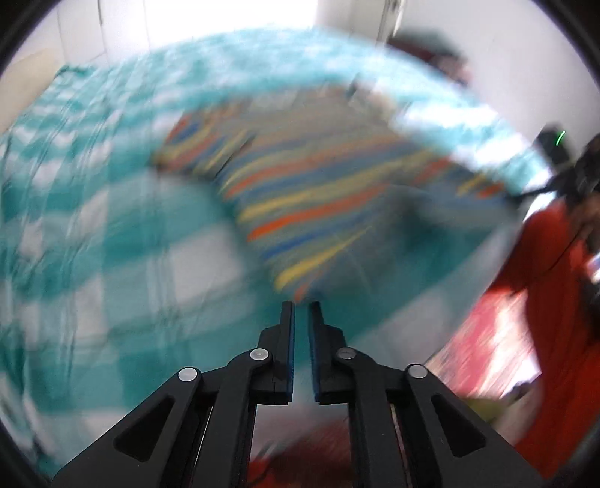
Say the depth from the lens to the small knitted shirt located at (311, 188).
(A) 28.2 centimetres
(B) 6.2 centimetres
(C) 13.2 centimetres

(A) 28.2 centimetres

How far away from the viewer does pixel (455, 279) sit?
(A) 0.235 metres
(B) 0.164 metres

(A) 0.235 metres

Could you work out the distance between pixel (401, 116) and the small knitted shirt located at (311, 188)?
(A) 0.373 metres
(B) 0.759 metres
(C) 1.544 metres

(A) 0.373 metres

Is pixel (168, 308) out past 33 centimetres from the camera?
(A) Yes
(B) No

(B) No

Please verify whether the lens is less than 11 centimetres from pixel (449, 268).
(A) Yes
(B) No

(B) No

